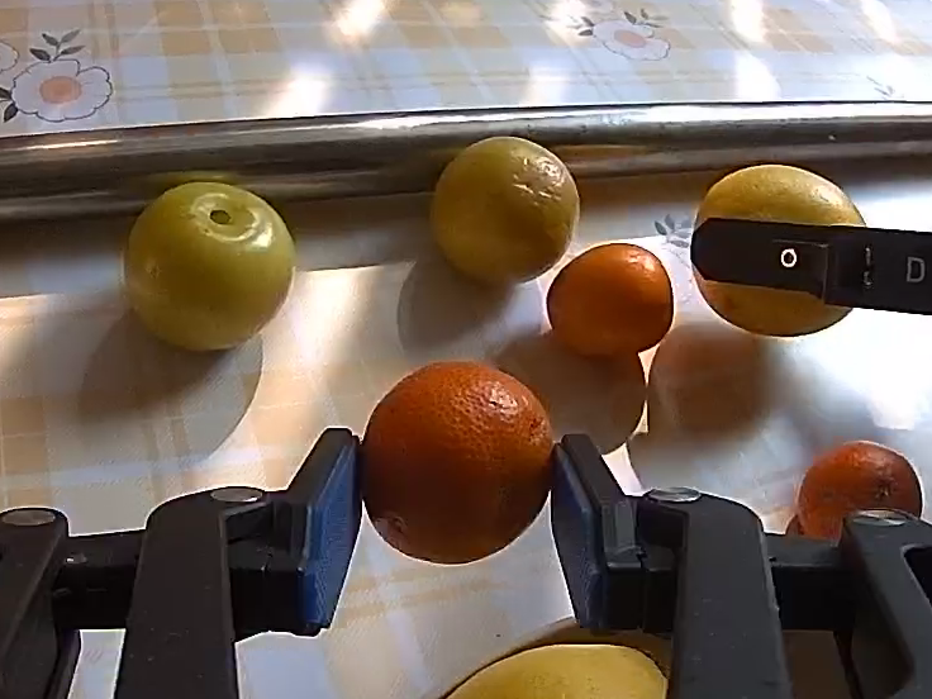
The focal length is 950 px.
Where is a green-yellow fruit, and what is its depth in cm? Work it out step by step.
Location: (204, 255)
Opposite edges: (124, 265), (294, 265)
Size in the image = 294 - 124 = 170 px
True size ~ 4.6 cm
Distance = focal length * true size / size in the image = 950 * 4.6 / 170 = 25.7 cm
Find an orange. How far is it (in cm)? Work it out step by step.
Location: (457, 448)
Opposite edges: (457, 361), (457, 562)
Size in the image = 562 - 361 = 201 px
True size ~ 3.1 cm
Distance = focal length * true size / size in the image = 950 * 3.1 / 201 = 14.7 cm
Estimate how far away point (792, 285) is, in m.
0.245
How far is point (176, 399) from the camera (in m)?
0.248
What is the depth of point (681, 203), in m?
0.363
